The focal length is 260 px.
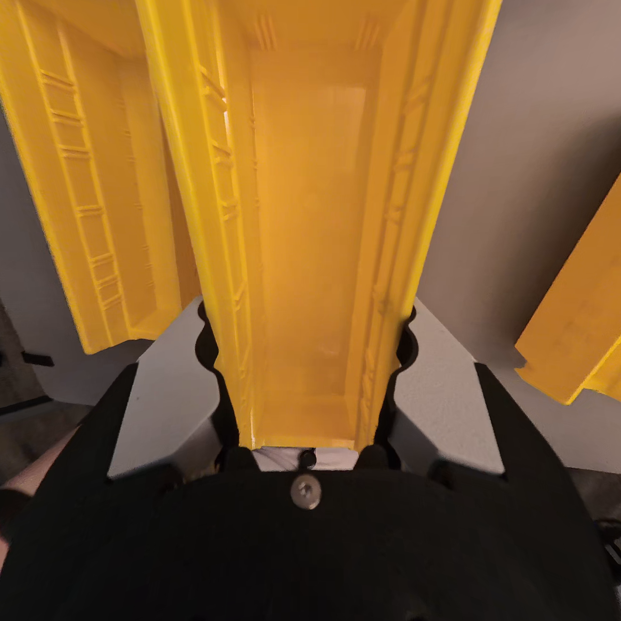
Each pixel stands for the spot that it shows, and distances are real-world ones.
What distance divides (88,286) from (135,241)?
73 mm

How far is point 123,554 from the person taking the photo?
43 millimetres

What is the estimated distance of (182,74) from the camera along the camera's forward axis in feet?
0.302

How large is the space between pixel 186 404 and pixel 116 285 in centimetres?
27.9

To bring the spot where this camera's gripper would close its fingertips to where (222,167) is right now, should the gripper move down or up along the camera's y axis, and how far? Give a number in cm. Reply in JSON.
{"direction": "up", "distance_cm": 5.6}

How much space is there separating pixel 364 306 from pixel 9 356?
2.043 meters

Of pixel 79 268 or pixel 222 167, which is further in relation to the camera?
pixel 79 268

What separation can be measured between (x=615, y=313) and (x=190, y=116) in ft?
1.138

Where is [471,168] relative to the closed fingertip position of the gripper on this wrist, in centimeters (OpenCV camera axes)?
(16.2, -12.9, 10.7)

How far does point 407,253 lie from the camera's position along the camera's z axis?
0.382 feet

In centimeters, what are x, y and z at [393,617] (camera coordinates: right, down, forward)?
(1.2, 4.4, 3.7)

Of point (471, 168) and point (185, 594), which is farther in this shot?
point (471, 168)

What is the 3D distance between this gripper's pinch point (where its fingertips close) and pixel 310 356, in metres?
0.115

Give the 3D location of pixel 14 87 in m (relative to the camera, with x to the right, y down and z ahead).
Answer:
(-0.198, -0.149, 0.174)

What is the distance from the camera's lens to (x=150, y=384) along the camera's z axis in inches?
3.06

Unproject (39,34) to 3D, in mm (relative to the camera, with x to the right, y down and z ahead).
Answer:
(-190, -193, 183)

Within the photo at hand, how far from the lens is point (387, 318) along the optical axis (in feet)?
0.452

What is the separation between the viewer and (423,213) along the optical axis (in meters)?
0.105

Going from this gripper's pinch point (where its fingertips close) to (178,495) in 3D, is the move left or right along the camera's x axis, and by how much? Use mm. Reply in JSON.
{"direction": "left", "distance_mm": 24}

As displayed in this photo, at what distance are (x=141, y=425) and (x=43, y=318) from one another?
1.500 feet

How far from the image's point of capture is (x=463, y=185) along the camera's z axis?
0.267 meters

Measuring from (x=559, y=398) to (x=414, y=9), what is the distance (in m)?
0.334

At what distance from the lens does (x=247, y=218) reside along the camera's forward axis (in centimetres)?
16.3

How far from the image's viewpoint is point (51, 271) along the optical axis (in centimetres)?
33.8

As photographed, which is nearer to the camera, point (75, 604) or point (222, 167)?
point (75, 604)

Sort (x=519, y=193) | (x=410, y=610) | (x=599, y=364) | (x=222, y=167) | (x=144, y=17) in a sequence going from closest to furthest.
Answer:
1. (x=410, y=610)
2. (x=144, y=17)
3. (x=222, y=167)
4. (x=599, y=364)
5. (x=519, y=193)

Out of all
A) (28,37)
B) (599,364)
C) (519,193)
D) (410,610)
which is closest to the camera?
(410,610)
